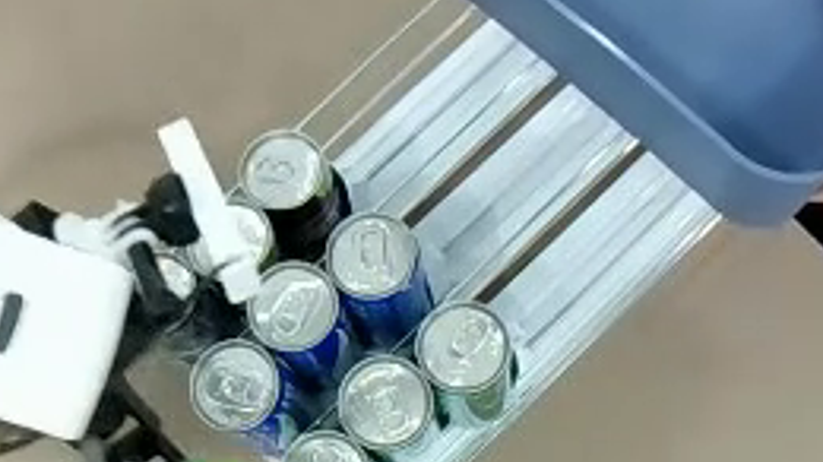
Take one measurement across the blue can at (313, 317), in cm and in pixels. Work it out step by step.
Real size ≈ 4.7 cm
Endpoints: (274, 354), (337, 297)
Size in the image = √((337 - 274)² + (354 - 297)²) = 85 px
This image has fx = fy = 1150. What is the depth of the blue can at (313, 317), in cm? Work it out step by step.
Depth = focal length × real size / size in the image = 1150 × 4.7 / 85 = 63.6 cm
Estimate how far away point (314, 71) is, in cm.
81.7
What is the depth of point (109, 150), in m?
0.83
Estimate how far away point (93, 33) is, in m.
0.85
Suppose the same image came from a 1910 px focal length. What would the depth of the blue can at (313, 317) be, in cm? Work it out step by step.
Depth = focal length × real size / size in the image = 1910 × 4.7 / 85 = 105.6 cm
